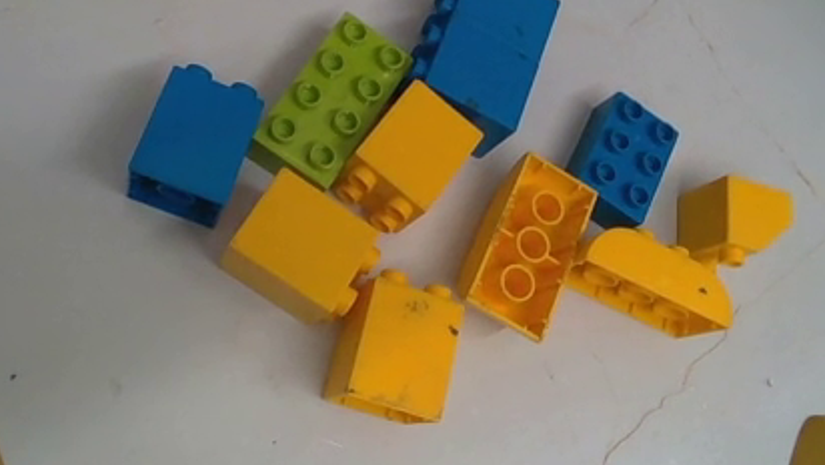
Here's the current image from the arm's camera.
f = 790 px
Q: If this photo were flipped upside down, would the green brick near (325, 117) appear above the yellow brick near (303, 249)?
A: no
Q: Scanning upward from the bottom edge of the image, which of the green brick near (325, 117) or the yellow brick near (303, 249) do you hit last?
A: the green brick
